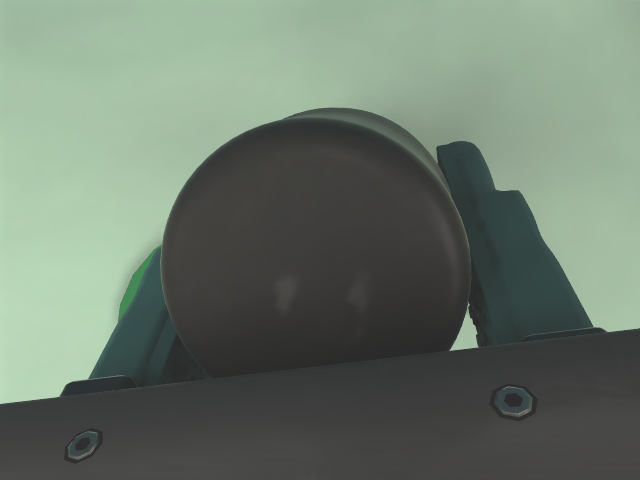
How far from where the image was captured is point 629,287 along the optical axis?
0.314m

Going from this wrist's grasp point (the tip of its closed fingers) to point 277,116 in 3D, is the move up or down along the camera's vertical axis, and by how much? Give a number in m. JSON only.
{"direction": "up", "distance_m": 0.060}

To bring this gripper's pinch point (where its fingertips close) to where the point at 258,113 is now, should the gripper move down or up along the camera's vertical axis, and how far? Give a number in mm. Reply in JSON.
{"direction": "up", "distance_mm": 62}

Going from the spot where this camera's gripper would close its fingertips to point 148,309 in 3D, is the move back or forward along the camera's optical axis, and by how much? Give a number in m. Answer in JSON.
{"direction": "back", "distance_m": 0.045}

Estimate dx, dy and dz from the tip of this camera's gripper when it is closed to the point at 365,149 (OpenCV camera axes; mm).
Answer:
(1, -1, -72)

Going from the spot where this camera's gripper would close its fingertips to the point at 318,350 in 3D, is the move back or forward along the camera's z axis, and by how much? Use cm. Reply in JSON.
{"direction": "back", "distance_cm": 6.6}

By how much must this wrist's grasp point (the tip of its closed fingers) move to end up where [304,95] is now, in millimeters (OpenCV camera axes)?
(-15, -71, 161)

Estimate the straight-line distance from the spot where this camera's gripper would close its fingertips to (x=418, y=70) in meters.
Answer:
0.179

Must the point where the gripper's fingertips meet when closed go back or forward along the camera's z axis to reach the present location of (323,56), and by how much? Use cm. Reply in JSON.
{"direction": "forward", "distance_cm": 15.5}

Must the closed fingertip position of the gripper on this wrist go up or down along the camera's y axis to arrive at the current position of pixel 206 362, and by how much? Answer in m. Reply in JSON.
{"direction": "down", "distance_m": 0.033}

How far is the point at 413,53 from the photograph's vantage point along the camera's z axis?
301 millimetres

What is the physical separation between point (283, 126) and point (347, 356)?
0.123 feet

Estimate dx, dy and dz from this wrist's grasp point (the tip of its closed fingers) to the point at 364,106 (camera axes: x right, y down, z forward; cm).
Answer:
(2.0, -6.4, 15.8)

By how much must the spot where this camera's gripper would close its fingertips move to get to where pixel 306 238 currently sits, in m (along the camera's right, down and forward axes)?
(-0.008, 0.012, -0.070)

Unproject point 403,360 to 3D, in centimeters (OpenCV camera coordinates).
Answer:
(1.0, 1.5, 6.5)

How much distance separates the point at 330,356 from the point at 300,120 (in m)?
0.037

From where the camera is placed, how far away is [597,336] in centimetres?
6.2

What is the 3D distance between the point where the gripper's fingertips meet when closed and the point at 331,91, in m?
0.175

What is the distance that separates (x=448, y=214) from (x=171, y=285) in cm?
4.5

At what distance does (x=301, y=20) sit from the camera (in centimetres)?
30.5
